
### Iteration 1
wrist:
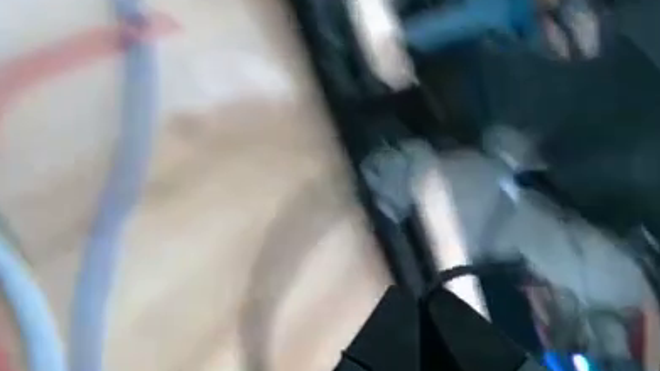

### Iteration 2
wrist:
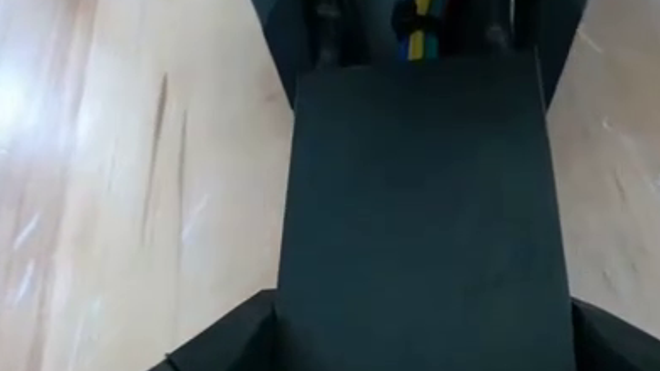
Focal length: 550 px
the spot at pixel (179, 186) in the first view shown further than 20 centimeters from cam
yep

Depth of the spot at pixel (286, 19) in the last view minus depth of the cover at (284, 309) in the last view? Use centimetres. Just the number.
3.6

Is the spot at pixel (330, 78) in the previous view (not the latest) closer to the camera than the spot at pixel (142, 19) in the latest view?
nope

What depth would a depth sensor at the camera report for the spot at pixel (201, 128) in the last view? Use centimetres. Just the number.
18.0

